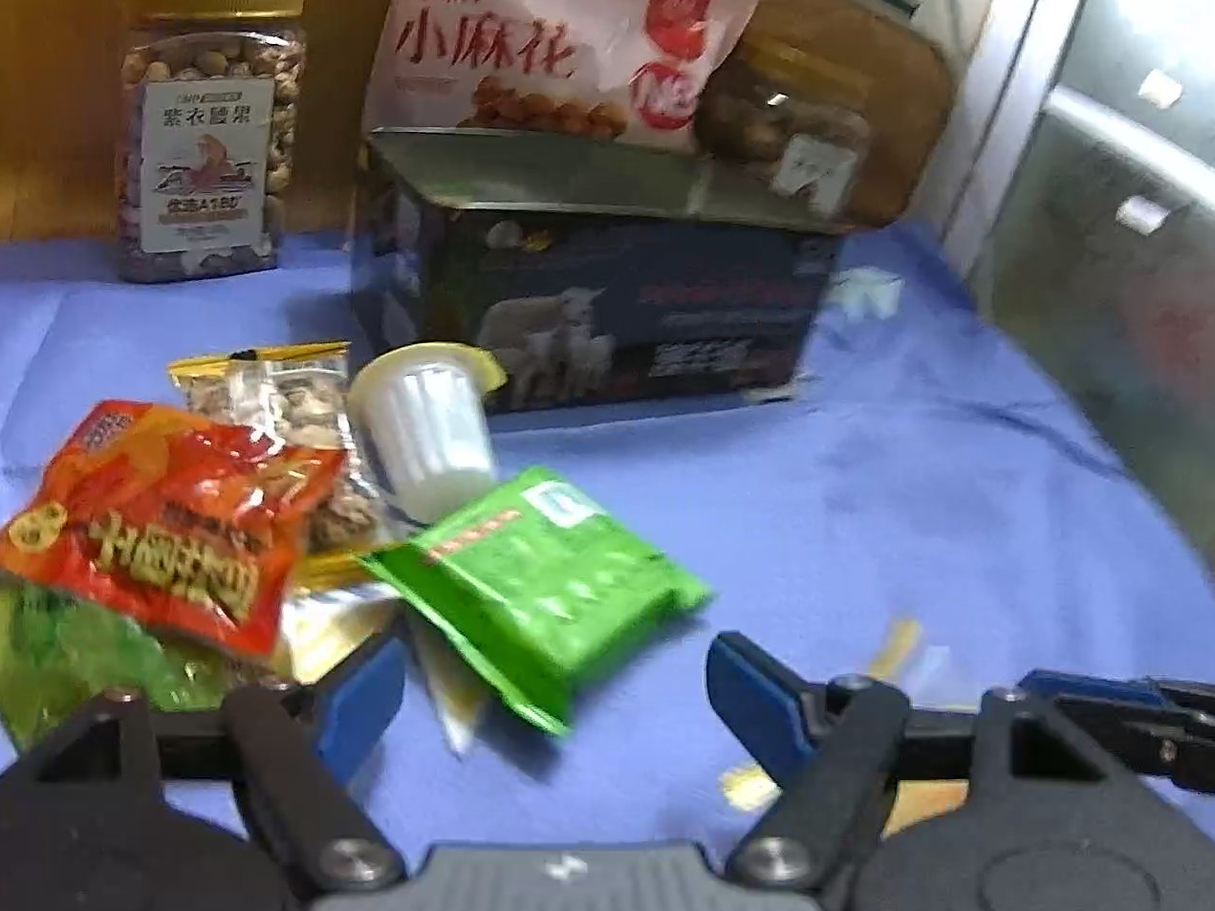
[INFO] the pink bag located at 549,35 distance from the nut jar located at 209,131: 0.181m
[INFO] estimated depth of the blue cloth located at 883,513: 0.272m
[INFO] point-to-point distance the orange-red packet located at 165,523–the dark open box located at 606,284: 0.172m
[INFO] the white jelly cup located at 429,422 est. width: 0.040m
[INFO] the green packet located at 549,580 range from camera: 0.185m
